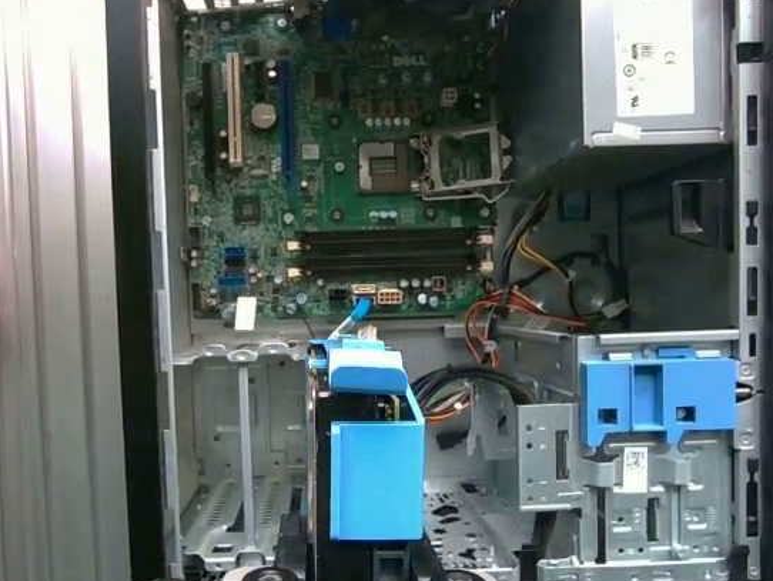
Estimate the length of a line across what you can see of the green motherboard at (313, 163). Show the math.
Actual size ≈ 24.7 cm
Edge pixels: (185, 165), (503, 161)
Apparent size = √((503 − 185)² + (165 − 161)²) = 318 px
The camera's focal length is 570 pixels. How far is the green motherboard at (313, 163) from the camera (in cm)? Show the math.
Distance = focal length × actual size / apparent size = 570 × 24.7 / 318 = 44.3 cm
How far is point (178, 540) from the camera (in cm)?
31.1
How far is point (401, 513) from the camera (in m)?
0.12
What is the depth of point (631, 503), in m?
0.31
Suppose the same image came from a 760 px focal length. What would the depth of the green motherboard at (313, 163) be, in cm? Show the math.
Distance = focal length × actual size / apparent size = 760 × 24.7 / 318 = 59.0 cm
